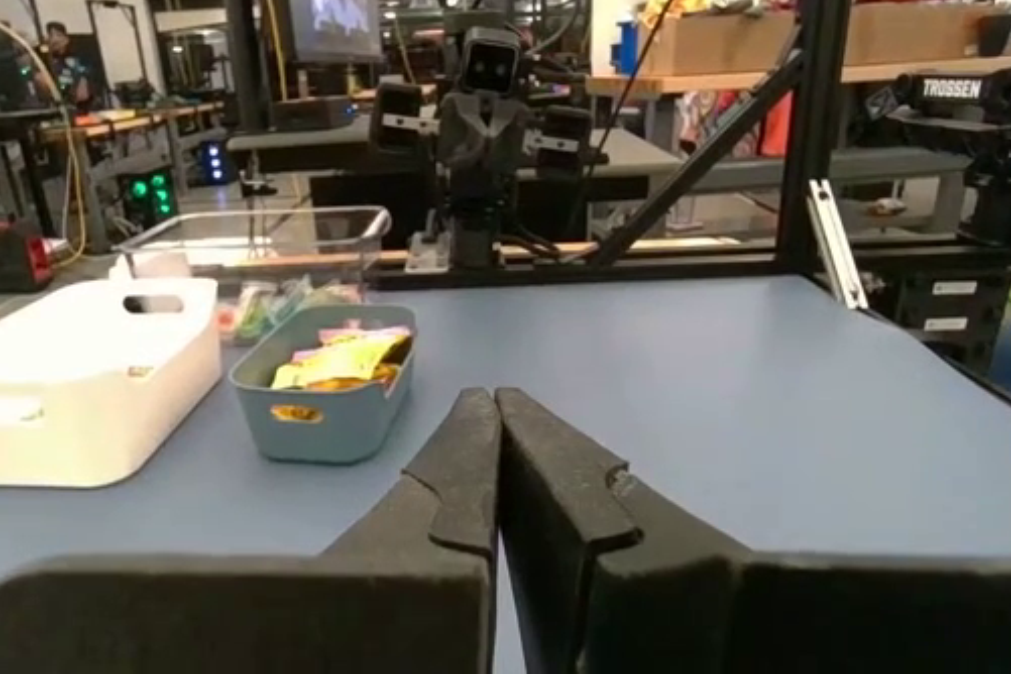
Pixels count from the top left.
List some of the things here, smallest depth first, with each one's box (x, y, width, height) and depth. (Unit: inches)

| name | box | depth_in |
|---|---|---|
| blue-gray plastic basket | [230, 305, 186, 159] | 16.4 |
| yellow snack bag | [299, 335, 109, 50] | 18.1 |
| clear plastic container | [115, 206, 276, 139] | 24.7 |
| cardboard box | [642, 2, 363, 75] | 78.3 |
| computer monitor | [186, 42, 30, 37] | 190.0 |

